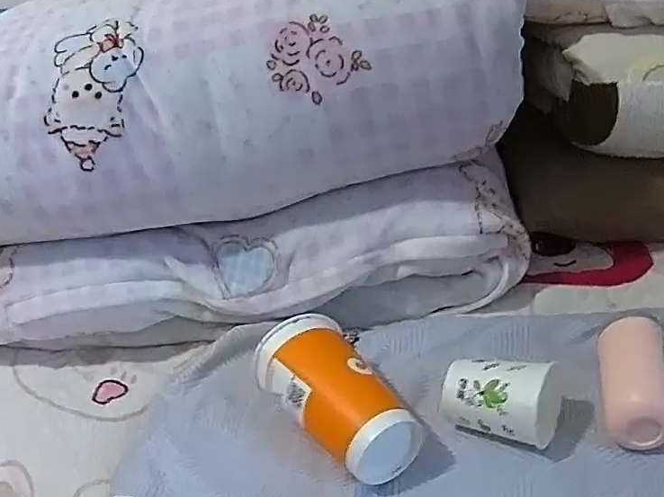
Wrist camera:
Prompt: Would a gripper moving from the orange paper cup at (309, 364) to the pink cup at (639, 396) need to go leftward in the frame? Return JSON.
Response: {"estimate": "no"}

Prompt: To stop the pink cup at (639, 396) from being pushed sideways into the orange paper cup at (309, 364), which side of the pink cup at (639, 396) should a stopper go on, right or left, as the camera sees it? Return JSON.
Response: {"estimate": "left"}

